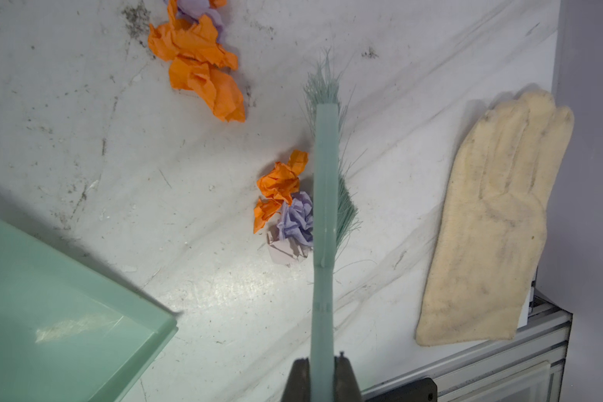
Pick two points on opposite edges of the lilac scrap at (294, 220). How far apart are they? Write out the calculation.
Actual size ≈ 3.6 cm
Edges: (294, 239), (295, 194)
Size in the image = √((295 − 294)² + (239 − 194)²) = 45 px
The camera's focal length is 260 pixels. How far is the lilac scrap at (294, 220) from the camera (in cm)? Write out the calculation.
Depth = focal length × actual size ÷ size in the image = 260 × 3.6 ÷ 45 = 20.8 cm
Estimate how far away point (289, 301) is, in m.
0.23
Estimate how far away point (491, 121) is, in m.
0.22
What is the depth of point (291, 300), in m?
0.23
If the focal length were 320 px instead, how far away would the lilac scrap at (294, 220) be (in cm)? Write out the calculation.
Depth = focal length × actual size ÷ size in the image = 320 × 3.6 ÷ 45 = 25.6 cm
